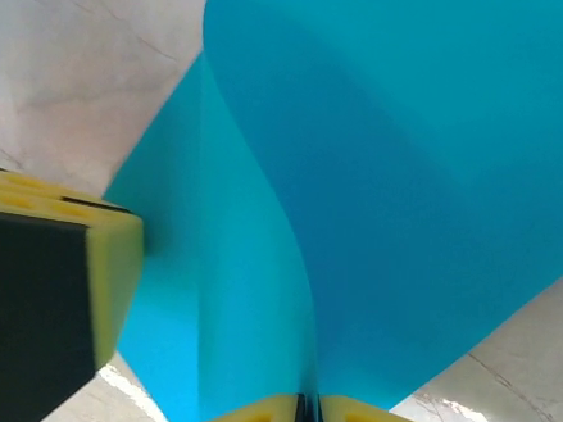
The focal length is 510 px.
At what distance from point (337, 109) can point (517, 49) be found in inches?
1.52

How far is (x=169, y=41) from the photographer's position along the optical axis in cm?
13.7

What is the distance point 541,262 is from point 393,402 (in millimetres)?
47

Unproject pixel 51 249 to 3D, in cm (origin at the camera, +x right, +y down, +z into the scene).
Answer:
(-4.5, 0.8, 9.9)

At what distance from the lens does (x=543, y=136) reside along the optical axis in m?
0.096

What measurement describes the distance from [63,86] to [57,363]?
0.289 ft

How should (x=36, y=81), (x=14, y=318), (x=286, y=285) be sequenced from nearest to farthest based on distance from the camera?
(x=14, y=318)
(x=286, y=285)
(x=36, y=81)

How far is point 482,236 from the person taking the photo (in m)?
0.103

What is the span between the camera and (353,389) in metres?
0.120

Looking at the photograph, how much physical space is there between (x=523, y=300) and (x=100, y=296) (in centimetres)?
9.0

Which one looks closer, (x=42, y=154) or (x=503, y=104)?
(x=503, y=104)

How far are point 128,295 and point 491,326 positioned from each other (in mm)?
87

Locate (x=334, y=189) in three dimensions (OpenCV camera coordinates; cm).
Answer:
(1.2, -0.5, 11.8)

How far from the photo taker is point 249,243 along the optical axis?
13.0 centimetres

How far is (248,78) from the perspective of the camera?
126 millimetres

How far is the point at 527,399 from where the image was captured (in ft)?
0.337

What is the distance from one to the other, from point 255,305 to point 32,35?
11.0cm

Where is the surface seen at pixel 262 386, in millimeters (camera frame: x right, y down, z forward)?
(-5, 46, 130)

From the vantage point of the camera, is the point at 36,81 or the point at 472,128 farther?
the point at 36,81

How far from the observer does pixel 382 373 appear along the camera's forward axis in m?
0.116

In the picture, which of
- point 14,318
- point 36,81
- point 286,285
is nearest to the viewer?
point 14,318

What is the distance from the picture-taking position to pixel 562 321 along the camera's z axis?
0.323 ft

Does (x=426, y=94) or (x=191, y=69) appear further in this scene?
(x=191, y=69)
